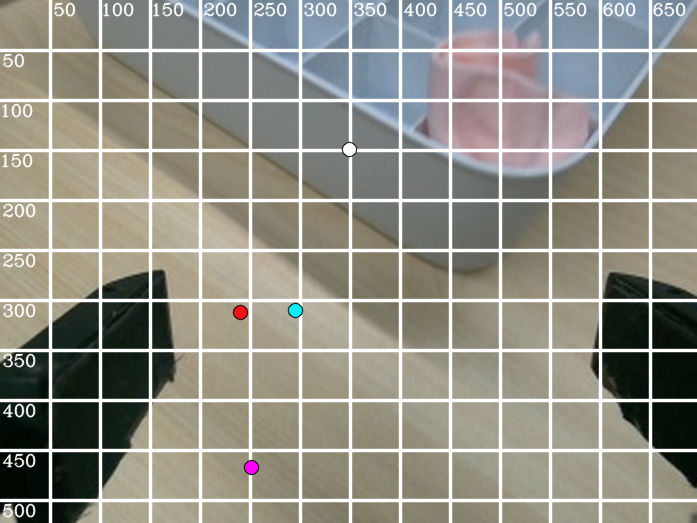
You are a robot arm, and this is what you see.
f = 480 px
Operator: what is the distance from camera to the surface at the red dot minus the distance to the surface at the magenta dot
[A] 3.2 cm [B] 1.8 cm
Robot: A
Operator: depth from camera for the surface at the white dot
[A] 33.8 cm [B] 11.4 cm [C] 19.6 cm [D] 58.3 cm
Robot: C
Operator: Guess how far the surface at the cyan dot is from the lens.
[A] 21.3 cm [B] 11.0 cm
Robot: A
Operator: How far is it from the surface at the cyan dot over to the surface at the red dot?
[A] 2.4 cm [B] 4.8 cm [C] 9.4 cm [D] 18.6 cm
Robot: A
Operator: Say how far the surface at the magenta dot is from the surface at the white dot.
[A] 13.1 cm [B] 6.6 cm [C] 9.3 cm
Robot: A
